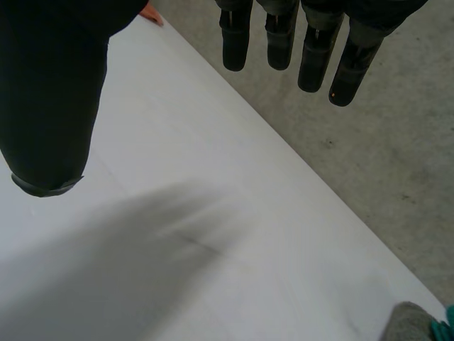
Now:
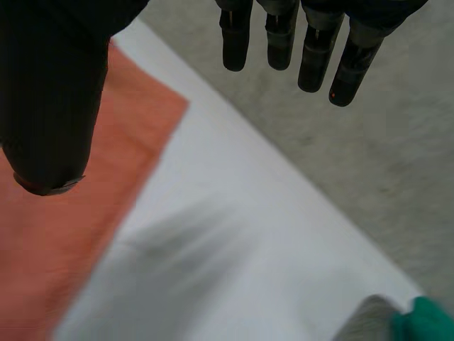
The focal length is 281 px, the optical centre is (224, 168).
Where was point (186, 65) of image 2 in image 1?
[206, 64]
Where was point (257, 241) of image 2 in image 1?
[295, 243]
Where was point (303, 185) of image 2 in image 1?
[325, 189]
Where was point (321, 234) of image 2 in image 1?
[348, 239]
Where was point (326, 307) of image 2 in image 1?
[365, 312]
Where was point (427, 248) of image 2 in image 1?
[448, 256]
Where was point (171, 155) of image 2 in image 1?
[209, 153]
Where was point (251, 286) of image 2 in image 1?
[298, 288]
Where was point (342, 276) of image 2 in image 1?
[373, 281]
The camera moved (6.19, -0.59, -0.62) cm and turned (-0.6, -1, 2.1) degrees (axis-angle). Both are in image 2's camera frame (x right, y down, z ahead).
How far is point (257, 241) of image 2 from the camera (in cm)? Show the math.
Same point in image 1: (295, 243)
Lens distortion: small
Without the rotation = (295, 243) rotated by (0.6, 1, -2.1) degrees = (303, 237)
Disparity in x = 303 - 257 = 46 px
Pixels from centre = 303 - 224 = 79 px
Depth = (focal length · move right - pixels from centre · move ahead) / disparity = (281 · 6.19 - 79 · (-0.62)) / 46 = (1739.39 - (-48.98)) / 46 = 1788.37 / 46 = 38.9 cm
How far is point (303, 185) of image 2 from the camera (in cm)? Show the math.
Same point in image 1: (325, 189)
Lens distortion: small
Without the rotation = (325, 189) rotated by (0.6, 1, -2.1) degrees = (331, 182)
Disparity in x = 331 - 303 = 28 px
Pixels from centre = 331 - 224 = 107 px
Depth = (focal length · move right - pixels from centre · move ahead) / disparity = (281 · 6.19 - 107 · (-0.62)) / 28 = (1739.39 - (-66.34)) / 28 = 1805.73 / 28 = 64.5 cm
